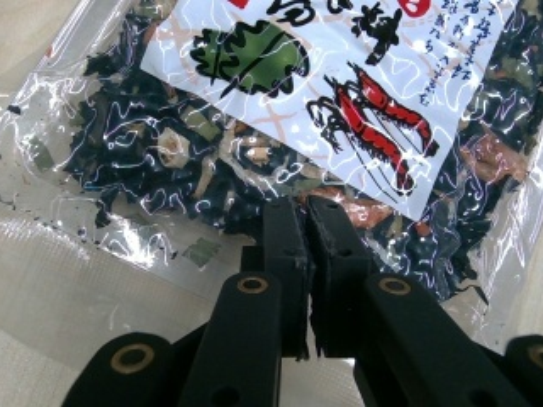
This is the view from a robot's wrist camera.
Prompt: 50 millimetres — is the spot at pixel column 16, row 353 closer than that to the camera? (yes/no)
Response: No.

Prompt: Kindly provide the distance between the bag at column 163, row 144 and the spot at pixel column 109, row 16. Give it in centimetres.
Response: 5.6 centimetres.

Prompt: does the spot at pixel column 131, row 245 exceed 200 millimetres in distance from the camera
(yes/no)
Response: No.

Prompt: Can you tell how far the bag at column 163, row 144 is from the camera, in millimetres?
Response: 110 millimetres.

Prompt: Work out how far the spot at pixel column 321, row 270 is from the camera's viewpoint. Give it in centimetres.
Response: 7.7 centimetres.

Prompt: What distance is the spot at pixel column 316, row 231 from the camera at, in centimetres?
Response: 8.3 centimetres.

